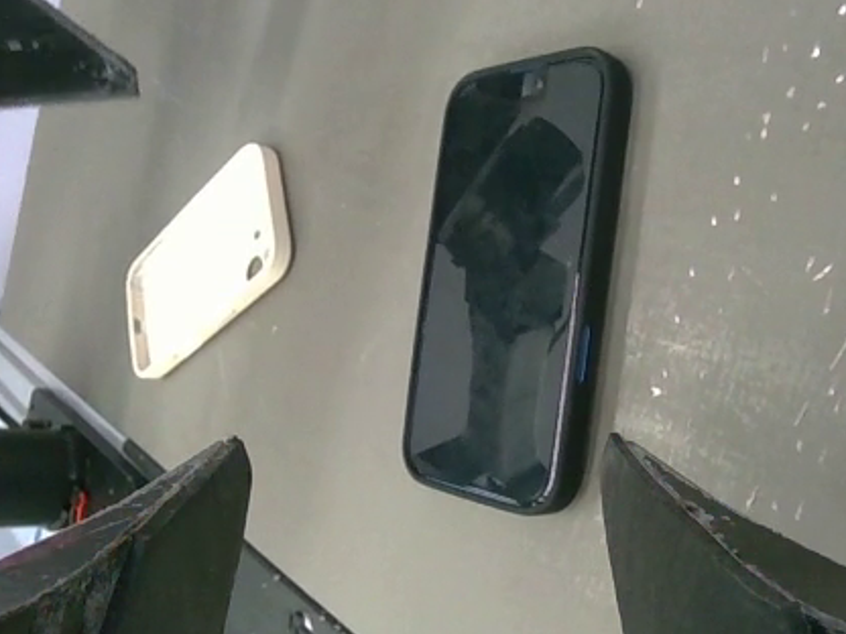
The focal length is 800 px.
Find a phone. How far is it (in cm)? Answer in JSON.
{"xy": [533, 137], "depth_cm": 26.5}
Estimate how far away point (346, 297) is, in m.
0.347
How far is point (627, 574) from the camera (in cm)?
13.0
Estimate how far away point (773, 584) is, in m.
0.083
